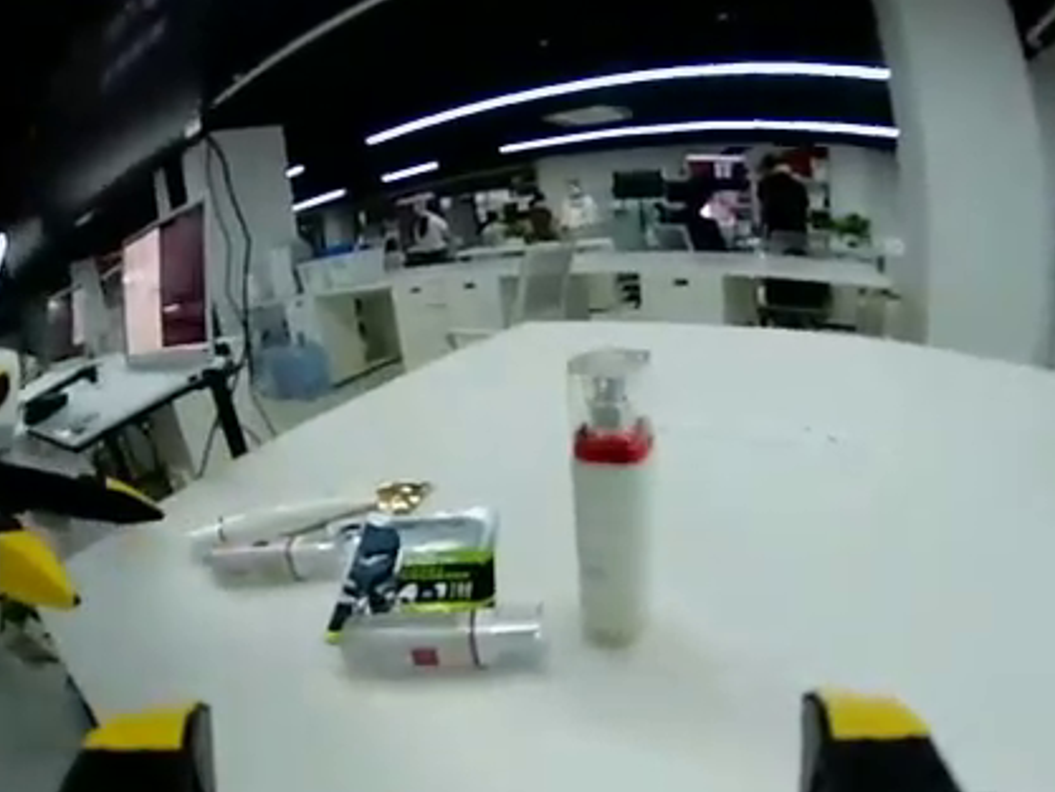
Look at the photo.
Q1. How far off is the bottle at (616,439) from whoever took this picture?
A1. about 9.9 inches

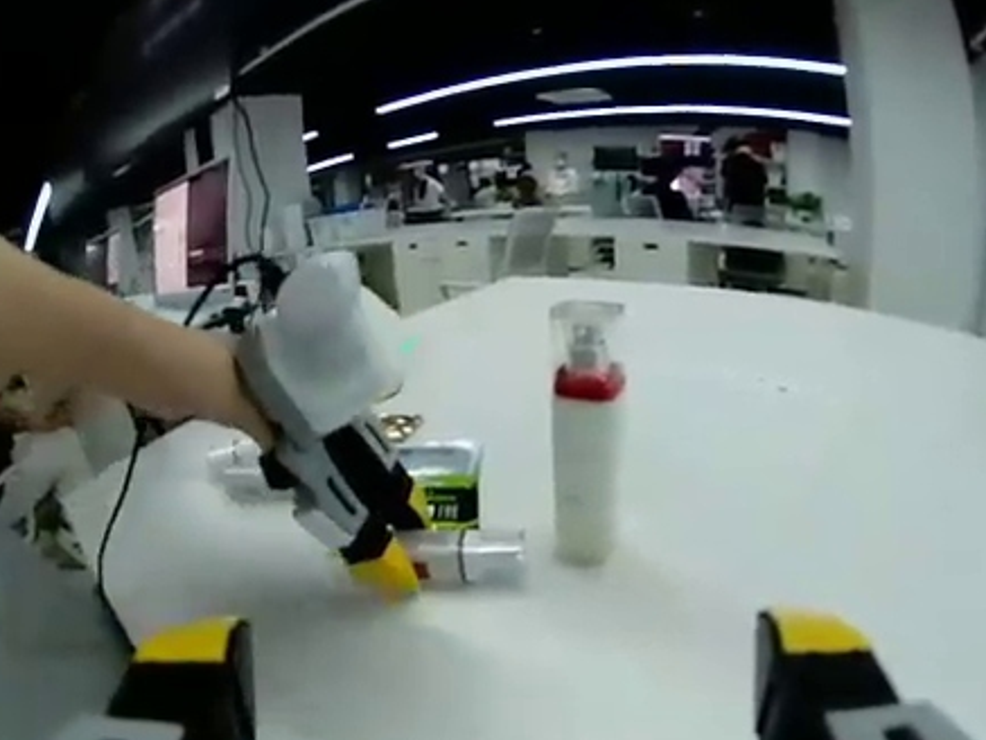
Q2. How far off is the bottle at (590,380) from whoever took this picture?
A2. about 9.9 inches

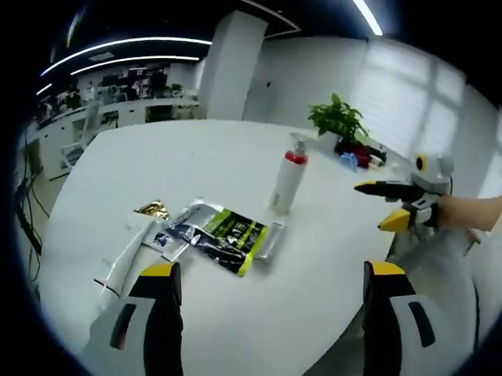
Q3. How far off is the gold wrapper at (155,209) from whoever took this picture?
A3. about 10.3 inches

